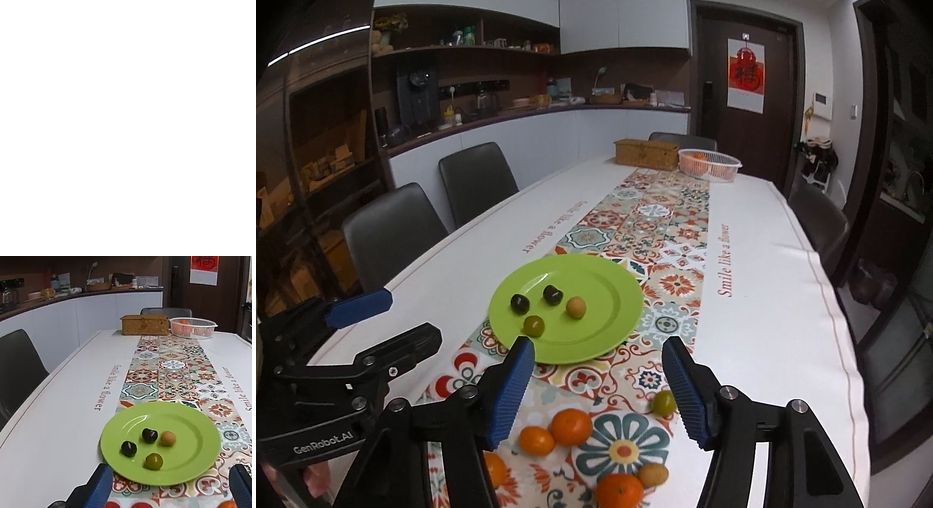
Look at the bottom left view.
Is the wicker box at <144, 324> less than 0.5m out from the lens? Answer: no
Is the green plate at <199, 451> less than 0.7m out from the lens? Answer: yes
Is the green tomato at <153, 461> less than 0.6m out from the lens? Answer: yes
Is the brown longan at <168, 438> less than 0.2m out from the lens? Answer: no
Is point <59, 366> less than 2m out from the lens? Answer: yes
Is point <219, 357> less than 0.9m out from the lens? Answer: yes
